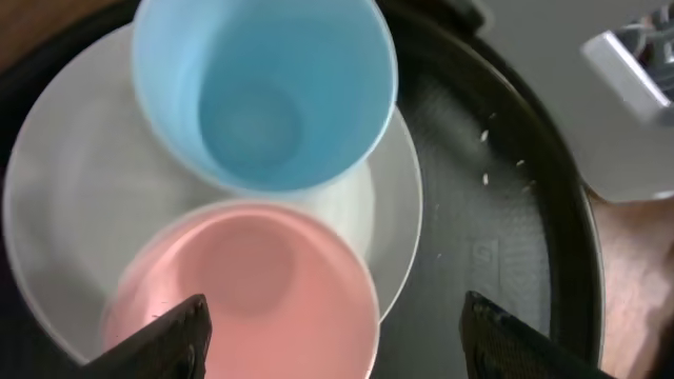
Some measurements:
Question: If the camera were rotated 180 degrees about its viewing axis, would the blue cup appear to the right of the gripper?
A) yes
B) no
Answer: A)

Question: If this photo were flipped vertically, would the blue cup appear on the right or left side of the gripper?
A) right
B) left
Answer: B)

